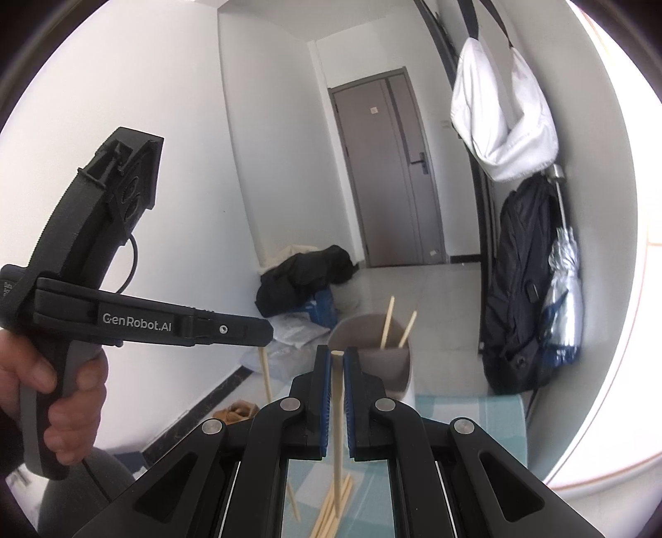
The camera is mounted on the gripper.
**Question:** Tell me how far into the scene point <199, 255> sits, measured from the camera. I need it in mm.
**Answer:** about 1038 mm

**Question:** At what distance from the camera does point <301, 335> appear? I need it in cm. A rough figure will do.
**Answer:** about 127 cm

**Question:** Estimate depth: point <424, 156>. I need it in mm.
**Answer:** about 2048 mm

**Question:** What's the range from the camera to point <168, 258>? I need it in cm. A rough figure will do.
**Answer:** about 90 cm

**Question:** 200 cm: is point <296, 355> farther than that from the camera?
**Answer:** no

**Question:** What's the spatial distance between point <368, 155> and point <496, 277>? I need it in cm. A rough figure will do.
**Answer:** about 227 cm

